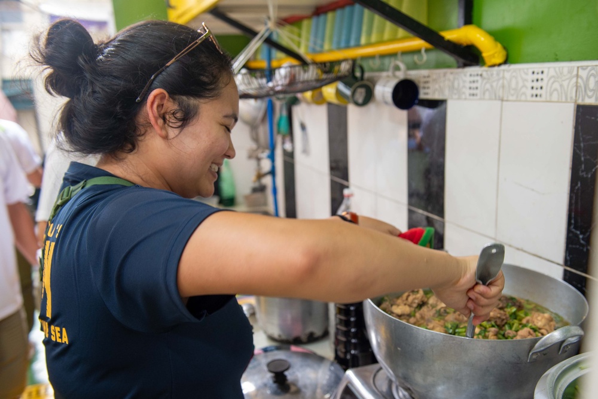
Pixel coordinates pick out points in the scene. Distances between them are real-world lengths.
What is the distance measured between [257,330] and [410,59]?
3.74ft

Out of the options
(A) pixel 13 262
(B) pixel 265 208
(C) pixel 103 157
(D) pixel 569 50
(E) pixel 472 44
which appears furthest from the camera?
(B) pixel 265 208

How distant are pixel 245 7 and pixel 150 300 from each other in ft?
4.86

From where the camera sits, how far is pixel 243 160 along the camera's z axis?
11.7 feet

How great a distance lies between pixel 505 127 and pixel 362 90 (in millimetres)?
620

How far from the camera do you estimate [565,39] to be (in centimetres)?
105

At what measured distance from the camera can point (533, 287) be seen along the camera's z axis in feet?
3.53

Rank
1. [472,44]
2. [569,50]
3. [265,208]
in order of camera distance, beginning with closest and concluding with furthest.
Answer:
[569,50] < [472,44] < [265,208]

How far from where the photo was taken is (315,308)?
5.77 feet

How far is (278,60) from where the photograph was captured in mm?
2641

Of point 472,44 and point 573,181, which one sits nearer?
point 573,181

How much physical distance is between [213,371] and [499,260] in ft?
1.60

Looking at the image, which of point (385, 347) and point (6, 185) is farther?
point (6, 185)

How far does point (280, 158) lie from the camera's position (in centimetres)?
317

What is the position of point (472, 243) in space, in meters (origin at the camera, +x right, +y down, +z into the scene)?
(0.49, 0.12, 1.39)

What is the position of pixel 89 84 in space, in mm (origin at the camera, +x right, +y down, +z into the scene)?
(-324, -178, 764)

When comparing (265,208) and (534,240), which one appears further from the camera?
(265,208)

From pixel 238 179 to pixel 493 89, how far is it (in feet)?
8.36

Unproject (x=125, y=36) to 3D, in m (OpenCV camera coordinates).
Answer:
(-0.26, -0.25, 0.75)

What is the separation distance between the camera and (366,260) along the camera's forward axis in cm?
58

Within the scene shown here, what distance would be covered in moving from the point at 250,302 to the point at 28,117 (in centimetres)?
319

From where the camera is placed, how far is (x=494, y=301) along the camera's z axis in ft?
2.63

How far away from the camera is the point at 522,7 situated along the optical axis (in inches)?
45.4
